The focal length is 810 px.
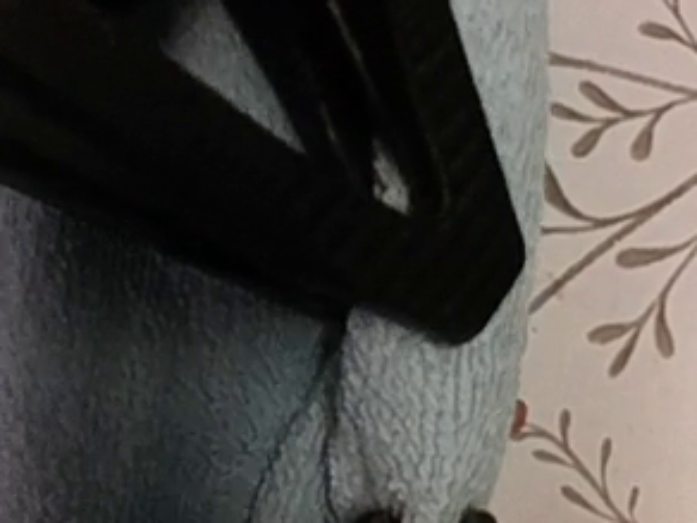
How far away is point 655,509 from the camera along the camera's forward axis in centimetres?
11.1

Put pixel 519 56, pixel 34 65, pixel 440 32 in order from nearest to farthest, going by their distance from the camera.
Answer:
pixel 34 65 → pixel 440 32 → pixel 519 56

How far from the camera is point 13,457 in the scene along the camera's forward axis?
11.8cm

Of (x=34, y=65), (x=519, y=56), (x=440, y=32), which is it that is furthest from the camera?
(x=519, y=56)

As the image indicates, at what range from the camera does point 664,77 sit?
12.2 cm

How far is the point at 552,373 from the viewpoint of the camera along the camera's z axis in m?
0.117

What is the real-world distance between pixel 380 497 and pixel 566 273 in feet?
0.151

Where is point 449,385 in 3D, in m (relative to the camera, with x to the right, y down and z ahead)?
(0.012, 0.015, 0.099)

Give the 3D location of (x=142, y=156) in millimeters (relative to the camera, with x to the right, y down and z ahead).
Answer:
(-18, -9, 69)

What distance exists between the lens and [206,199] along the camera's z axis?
0.074 meters

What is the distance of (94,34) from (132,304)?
64 millimetres

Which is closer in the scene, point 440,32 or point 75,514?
point 440,32

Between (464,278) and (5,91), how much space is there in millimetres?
53

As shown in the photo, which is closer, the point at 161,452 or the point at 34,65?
the point at 34,65

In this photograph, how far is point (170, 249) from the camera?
0.097 metres

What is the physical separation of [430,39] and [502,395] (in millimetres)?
47

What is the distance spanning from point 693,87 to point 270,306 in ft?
0.246

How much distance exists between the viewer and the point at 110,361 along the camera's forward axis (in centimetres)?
11.9

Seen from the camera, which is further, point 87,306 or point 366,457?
point 87,306

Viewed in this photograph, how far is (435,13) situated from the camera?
0.275 ft

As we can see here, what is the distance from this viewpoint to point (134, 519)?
113 mm

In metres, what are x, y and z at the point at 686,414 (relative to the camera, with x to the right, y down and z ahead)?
(0.049, 0.024, 0.112)
